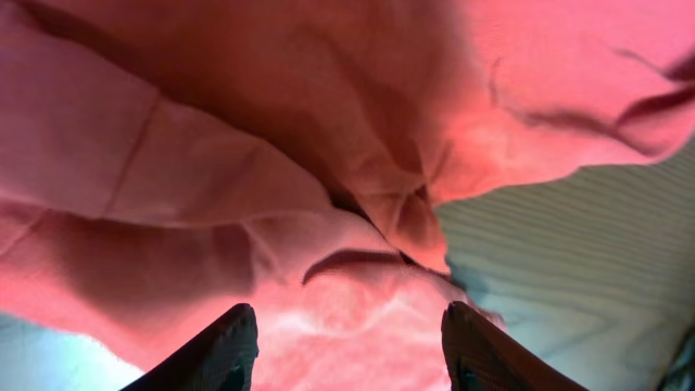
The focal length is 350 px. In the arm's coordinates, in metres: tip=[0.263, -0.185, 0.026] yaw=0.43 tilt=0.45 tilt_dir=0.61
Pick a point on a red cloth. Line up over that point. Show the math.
Red cloth: pixel (220, 125)
Where the gripper would land: (311, 267)
Offset right in the image ≈ -0.022 m
Offset up in the image ≈ 0.048 m
Image right, in the arm's axes = (cos(yaw), sin(yaw)) = (cos(0.43), sin(0.43)) = (0.909, 0.417)
Image up, in the arm's axes = (-sin(yaw), cos(yaw)) = (-0.417, 0.909)
Move = offset right · image right + offset up · image up = -0.022 · (0.909, 0.417) + 0.048 · (-0.417, 0.909) = (-0.040, 0.034) m
Goal = tip + move = (0.263, -0.185) + (-0.040, 0.034) = (0.223, -0.151) m
Length of the move = √((-0.040)² + 0.034²) = 0.052 m
Lined up already (within 0.02 m)? 0.052 ≥ 0.02, so no
